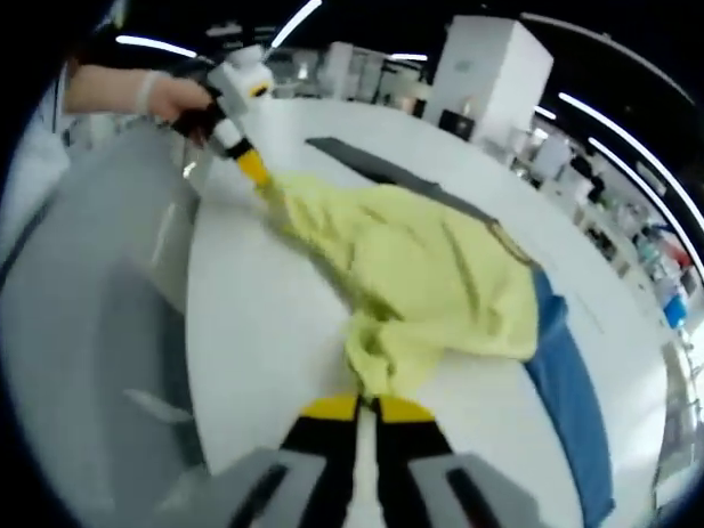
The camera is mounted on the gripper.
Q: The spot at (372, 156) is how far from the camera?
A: 51 centimetres
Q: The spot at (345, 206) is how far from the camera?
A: 31 centimetres
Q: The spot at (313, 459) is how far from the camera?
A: 5 centimetres
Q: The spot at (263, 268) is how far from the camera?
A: 23 centimetres
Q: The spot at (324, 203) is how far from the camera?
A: 29 centimetres
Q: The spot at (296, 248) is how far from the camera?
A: 25 centimetres
